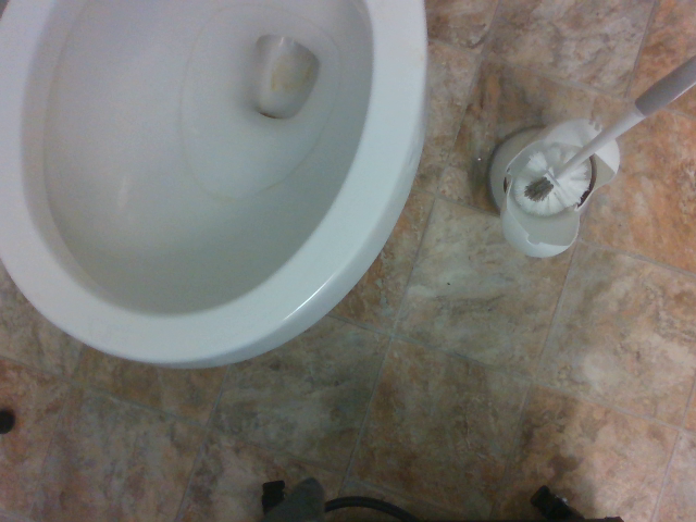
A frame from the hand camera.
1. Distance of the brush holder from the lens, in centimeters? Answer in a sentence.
It's roughly 76.4 centimeters from the lens.
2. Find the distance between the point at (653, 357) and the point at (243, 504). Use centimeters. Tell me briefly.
Straight line: 56.8 centimeters.
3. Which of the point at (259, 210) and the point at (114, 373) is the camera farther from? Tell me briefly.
the point at (114, 373)
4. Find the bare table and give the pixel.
I can't find the bare table in this picture.
